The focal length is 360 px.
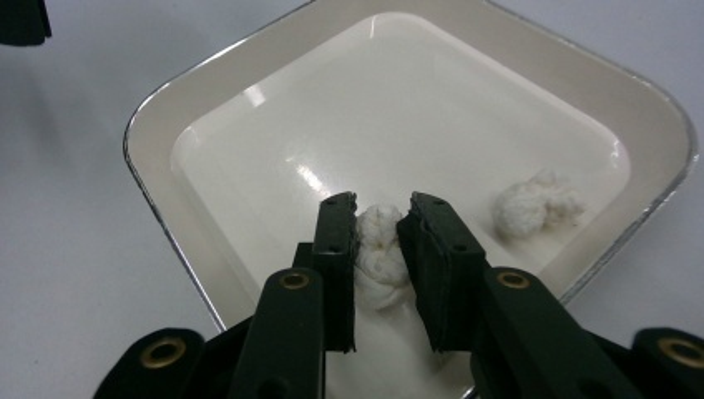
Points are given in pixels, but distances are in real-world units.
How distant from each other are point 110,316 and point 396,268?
96 mm

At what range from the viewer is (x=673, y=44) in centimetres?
14.9

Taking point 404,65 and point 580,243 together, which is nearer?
point 580,243

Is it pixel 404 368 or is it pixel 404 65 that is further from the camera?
pixel 404 65

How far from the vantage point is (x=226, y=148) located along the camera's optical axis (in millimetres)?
145

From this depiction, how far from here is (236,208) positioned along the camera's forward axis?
0.425 feet

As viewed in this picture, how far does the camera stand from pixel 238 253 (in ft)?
0.40

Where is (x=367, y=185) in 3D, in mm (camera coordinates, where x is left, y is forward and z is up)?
(-6, 128, 5)

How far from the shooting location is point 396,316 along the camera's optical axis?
103mm

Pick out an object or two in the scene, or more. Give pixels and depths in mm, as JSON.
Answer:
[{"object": "tray", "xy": [251, 68], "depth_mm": 158}]

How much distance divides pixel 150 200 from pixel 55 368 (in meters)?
0.06

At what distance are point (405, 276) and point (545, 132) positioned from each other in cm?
8.5

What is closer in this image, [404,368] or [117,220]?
[404,368]

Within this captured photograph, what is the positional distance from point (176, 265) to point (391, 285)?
7.8 centimetres

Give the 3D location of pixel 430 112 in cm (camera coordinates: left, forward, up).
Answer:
(-3.1, 14.2, 3.4)

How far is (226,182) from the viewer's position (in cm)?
13.6

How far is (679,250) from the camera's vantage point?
107 millimetres

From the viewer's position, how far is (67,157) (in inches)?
6.11
